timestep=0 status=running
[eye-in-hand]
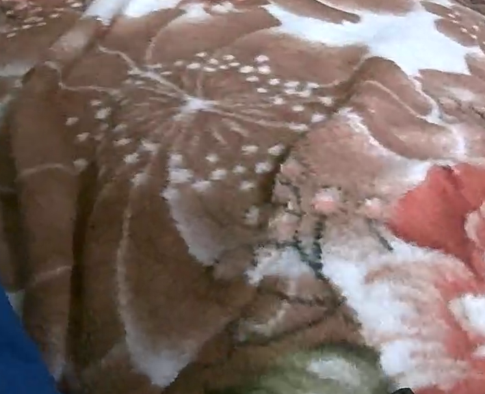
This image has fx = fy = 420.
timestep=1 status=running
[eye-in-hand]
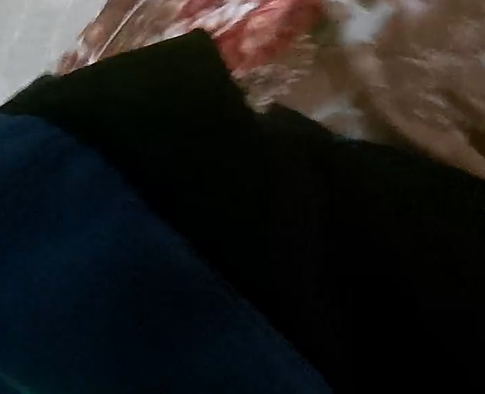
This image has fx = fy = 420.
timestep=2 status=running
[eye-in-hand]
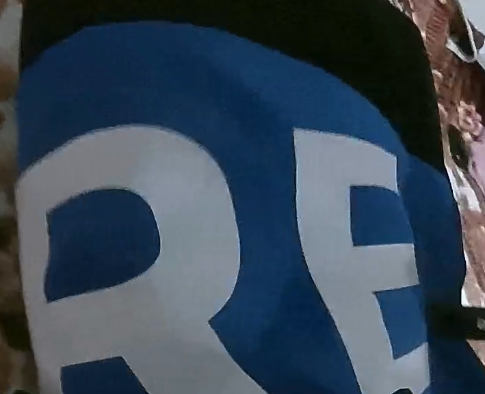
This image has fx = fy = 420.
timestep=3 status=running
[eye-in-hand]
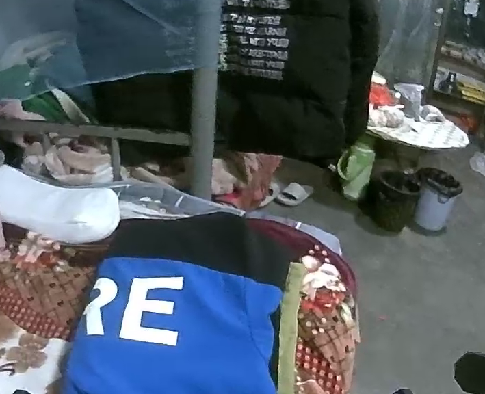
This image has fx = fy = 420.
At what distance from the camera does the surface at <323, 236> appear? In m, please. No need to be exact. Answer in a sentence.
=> I'd say 0.91 m.
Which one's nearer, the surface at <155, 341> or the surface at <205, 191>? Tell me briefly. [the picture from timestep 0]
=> Should be the surface at <155, 341>.
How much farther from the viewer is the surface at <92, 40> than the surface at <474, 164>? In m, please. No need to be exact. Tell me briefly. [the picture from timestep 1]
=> Estimated 0.46 m.
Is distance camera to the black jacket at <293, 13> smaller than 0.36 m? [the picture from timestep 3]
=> nope
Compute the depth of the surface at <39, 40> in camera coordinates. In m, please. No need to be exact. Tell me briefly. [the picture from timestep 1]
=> Roughly 0.65 m from the viewpoint.
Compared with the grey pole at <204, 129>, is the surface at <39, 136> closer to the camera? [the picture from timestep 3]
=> nope
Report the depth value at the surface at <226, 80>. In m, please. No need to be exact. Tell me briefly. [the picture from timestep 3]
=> 0.89 m or so.
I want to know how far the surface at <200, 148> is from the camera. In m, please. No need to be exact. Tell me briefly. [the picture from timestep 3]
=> Roughly 0.87 m.
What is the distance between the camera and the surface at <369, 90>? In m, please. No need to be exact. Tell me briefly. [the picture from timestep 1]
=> 0.24 m or so.
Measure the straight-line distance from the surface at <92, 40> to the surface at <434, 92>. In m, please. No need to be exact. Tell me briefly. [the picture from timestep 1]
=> Roughly 0.57 m.
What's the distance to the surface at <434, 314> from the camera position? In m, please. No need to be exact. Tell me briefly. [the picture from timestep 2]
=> Somewhere near 0.21 m.
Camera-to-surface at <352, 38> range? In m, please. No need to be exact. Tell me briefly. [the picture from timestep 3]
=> Close to 0.78 m.
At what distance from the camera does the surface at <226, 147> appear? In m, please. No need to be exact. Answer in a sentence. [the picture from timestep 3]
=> It's roughly 0.98 m from the lens.
